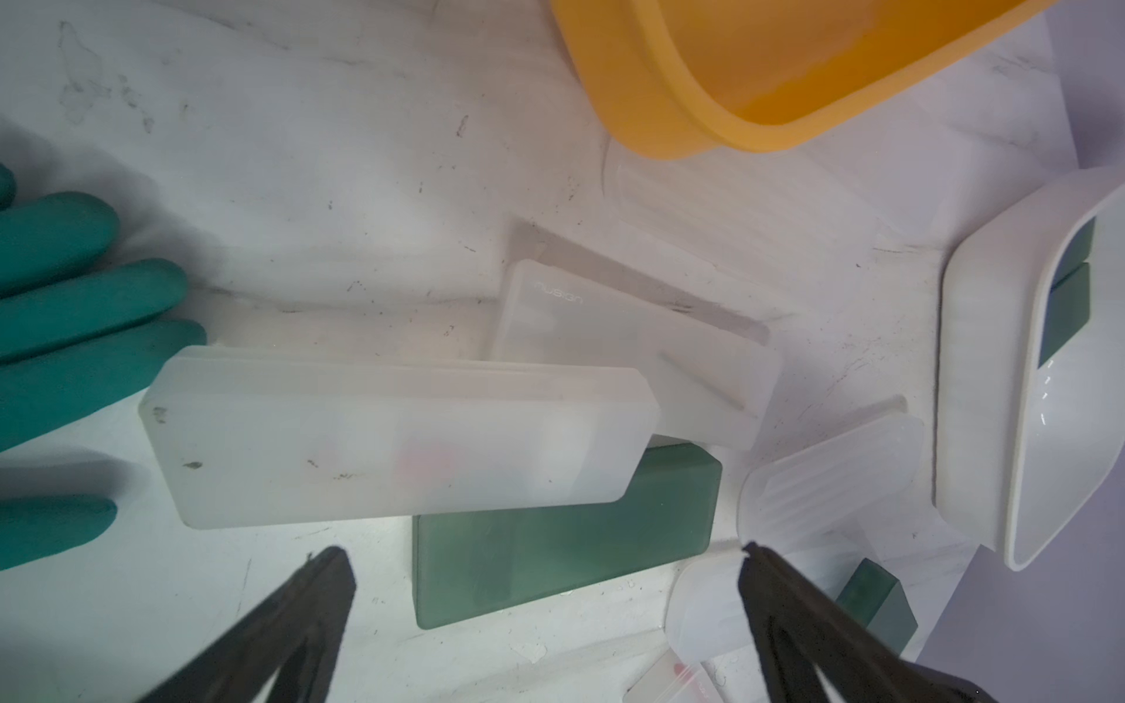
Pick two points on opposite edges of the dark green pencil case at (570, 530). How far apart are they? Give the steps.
Actual size ≈ 19.6 cm
Edge pixels: (412, 575), (718, 490)
Apparent size = √((718 − 412)² + (575 − 490)²) = 318 px
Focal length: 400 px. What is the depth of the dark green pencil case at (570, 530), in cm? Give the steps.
Distance from the camera = focal length × actual size / apparent size = 400 × 19.6 / 318 = 24.7 cm
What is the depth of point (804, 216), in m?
0.266
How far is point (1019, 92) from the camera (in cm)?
35.1
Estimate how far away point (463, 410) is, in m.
0.162
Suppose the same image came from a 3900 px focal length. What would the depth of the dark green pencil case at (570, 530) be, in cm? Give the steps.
Distance from the camera = focal length × actual size / apparent size = 3900 × 19.6 / 318 = 240.4 cm
